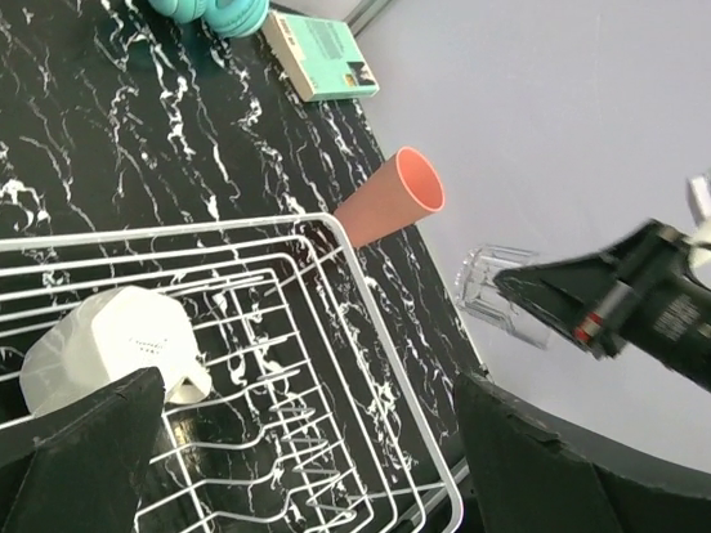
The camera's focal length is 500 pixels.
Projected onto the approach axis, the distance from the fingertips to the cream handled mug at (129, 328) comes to 90 mm.
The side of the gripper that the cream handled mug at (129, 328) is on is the left.
